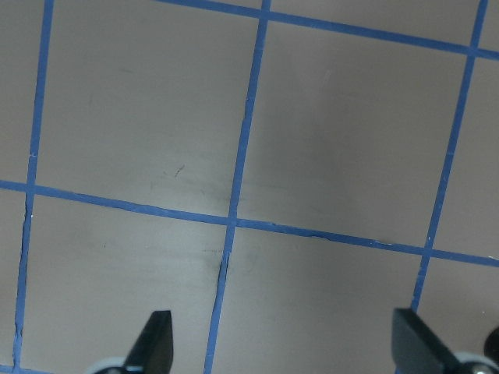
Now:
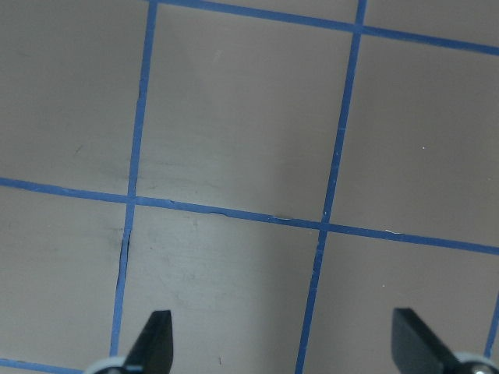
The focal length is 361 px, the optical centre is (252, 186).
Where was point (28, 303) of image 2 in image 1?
[122, 324]
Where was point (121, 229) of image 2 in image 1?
[220, 251]
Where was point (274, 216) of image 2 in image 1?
[376, 240]
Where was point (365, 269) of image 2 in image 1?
[465, 296]
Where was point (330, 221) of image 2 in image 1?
[434, 247]
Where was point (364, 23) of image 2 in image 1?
[479, 46]
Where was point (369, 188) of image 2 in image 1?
[474, 213]
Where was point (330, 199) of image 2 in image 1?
[434, 224]
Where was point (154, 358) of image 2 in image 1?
on the gripper
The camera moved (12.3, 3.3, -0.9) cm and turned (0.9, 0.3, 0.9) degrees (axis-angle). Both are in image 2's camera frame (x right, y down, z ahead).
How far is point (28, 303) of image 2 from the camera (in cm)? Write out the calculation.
Same point in image 1: (122, 324)
Lens distortion: small
With the camera's turn undone = (122, 324) rotated by (-0.9, -0.3, -0.9) degrees = (121, 333)
Parallax in x = 121 − 28 = 93 px
Pixels from centre = 121 − 252 = -131 px
Depth = (focal length × move right − pixels from centre × move ahead) / parallax = (361 × 12.3 − (-131) × (-0.9)) / 93 = (4440.3 − 117.9) / 93 = 4322.4 / 93 = 46.5 cm
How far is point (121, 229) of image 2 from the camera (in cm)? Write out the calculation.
Same point in image 1: (220, 251)
Lens distortion: small
With the camera's turn undone = (220, 251) rotated by (-0.9, -0.3, -0.9) degrees = (219, 257)
Parallax in x = 219 − 121 = 98 px
Pixels from centre = 219 − 252 = -33 px
Depth = (focal length × move right − pixels from centre × move ahead) / parallax = (361 × 12.3 − (-33) × (-0.9)) / 98 = (4440.3 − 29.7) / 98 = 4410.6 / 98 = 45.0 cm
